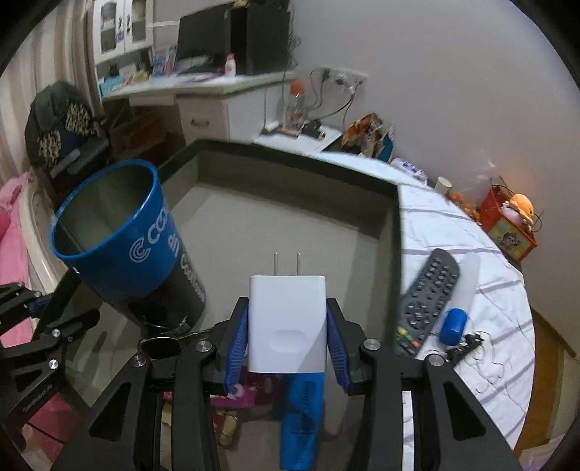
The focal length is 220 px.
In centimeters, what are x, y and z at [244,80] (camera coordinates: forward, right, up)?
(66.7, -15.8, 64.1)

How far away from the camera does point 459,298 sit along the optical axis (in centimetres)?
17.3

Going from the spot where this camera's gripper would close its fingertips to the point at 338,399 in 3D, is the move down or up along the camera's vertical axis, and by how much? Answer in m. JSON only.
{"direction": "down", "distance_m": 0.071}

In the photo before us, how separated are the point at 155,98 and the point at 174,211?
1.020 m

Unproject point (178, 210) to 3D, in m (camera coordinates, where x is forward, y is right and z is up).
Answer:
(0.227, -0.121, 0.043)

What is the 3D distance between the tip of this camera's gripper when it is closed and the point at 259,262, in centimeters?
7.4

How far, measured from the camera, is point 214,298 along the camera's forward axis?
17.0 centimetres

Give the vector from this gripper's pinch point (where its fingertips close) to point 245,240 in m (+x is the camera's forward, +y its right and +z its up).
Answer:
(0.079, -0.039, 0.044)

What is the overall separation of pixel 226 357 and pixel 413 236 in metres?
0.242

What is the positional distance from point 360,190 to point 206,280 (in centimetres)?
16.8

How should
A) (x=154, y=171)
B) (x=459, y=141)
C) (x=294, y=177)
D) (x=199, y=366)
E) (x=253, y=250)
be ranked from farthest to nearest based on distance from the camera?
(x=459, y=141) → (x=294, y=177) → (x=253, y=250) → (x=154, y=171) → (x=199, y=366)

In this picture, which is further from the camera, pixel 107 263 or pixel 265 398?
pixel 265 398

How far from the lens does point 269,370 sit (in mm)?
98

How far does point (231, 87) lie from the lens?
0.634m

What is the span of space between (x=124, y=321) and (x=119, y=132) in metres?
2.116

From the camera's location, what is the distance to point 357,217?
22.8 cm

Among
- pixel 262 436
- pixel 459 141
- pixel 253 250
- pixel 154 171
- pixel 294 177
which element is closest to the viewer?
pixel 154 171

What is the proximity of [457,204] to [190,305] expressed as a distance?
111.1 cm

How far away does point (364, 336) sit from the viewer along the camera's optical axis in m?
0.084

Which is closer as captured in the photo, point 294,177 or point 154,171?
point 154,171

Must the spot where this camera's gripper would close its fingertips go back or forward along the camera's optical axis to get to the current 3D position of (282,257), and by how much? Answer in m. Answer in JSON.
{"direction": "forward", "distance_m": 0.069}

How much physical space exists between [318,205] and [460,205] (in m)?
0.968

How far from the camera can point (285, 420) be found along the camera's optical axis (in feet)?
0.361

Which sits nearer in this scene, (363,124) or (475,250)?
(475,250)

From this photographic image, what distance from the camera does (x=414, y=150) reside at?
87.0 centimetres

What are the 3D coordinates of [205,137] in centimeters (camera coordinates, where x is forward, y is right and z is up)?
(82.4, -34.3, 47.4)

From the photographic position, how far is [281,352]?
101 millimetres
